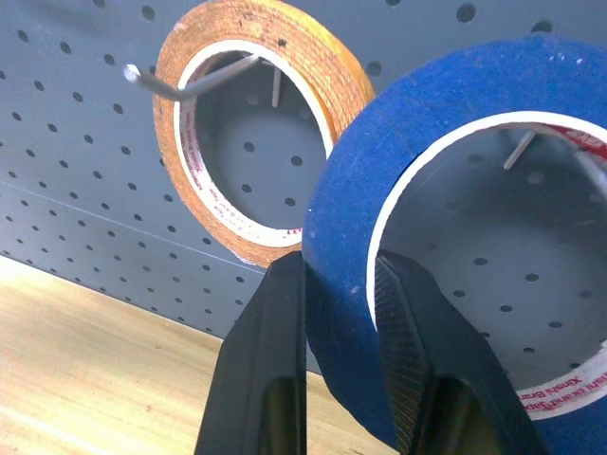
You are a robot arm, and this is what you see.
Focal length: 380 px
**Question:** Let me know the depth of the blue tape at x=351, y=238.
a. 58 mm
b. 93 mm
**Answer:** b. 93 mm

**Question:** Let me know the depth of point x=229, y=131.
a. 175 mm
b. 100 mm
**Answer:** a. 175 mm

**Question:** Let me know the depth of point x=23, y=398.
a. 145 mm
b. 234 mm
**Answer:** b. 234 mm

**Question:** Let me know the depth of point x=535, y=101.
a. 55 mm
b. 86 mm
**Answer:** b. 86 mm

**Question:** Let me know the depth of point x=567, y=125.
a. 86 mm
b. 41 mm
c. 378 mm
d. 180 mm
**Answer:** a. 86 mm

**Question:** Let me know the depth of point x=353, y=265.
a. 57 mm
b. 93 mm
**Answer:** b. 93 mm

